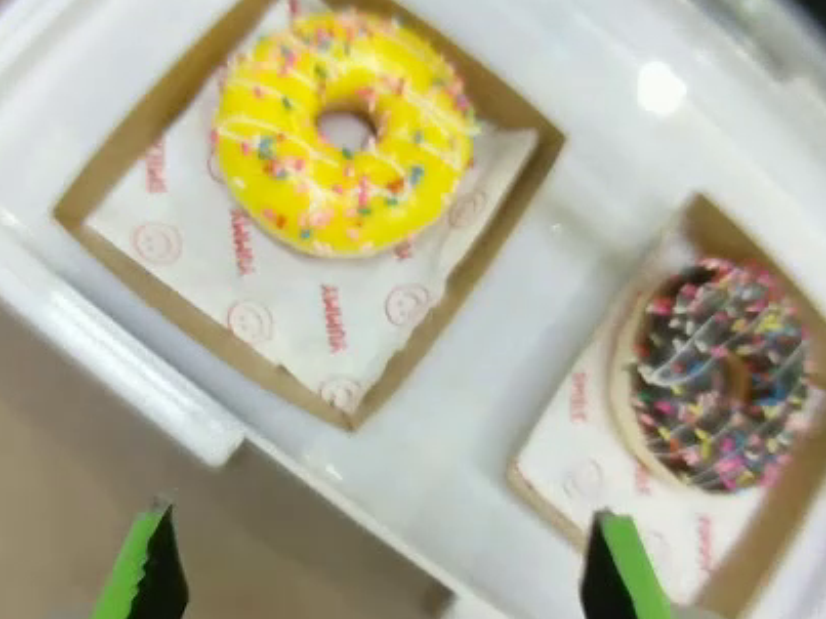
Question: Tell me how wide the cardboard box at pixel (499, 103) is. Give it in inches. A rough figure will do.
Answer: 5 inches.

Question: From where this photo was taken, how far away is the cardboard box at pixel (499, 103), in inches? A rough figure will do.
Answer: 11 inches.

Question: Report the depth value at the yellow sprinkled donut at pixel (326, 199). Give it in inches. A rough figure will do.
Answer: 10 inches.

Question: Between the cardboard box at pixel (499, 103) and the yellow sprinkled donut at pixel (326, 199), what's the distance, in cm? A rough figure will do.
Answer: 8 centimetres.

